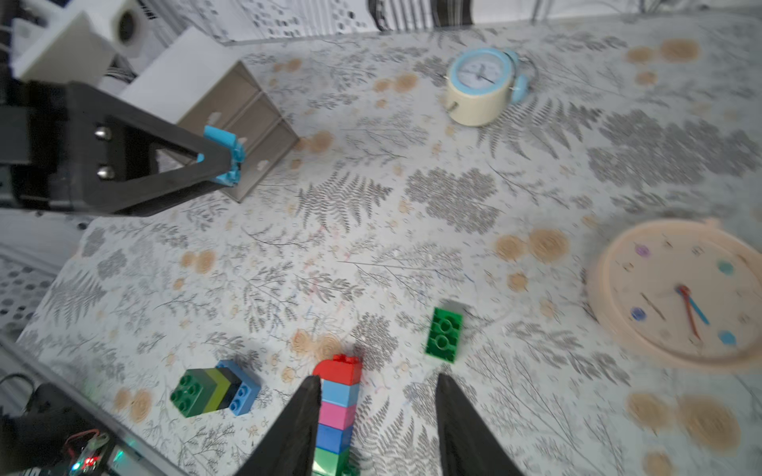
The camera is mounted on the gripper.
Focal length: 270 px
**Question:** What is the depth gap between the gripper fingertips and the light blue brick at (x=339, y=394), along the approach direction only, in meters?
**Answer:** 0.121 meters

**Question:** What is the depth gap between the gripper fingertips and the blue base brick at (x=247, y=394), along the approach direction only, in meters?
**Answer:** 0.147 meters

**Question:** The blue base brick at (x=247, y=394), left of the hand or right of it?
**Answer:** left

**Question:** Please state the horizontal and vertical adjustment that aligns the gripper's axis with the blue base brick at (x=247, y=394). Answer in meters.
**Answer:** left by 0.159 meters and down by 0.214 meters

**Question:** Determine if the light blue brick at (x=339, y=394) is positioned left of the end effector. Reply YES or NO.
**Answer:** YES

